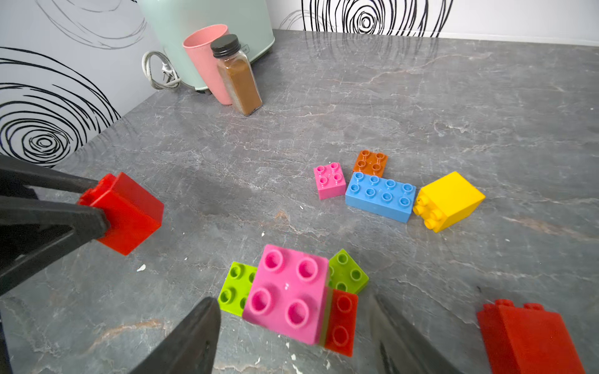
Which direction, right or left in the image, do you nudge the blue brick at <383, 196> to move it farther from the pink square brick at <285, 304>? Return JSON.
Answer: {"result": "right"}
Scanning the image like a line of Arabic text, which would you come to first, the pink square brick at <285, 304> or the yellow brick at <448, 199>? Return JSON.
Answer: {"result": "the yellow brick"}
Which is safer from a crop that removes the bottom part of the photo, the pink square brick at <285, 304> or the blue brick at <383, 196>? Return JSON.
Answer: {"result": "the blue brick"}
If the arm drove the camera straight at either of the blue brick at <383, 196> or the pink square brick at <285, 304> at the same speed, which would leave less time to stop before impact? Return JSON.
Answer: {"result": "the pink square brick"}
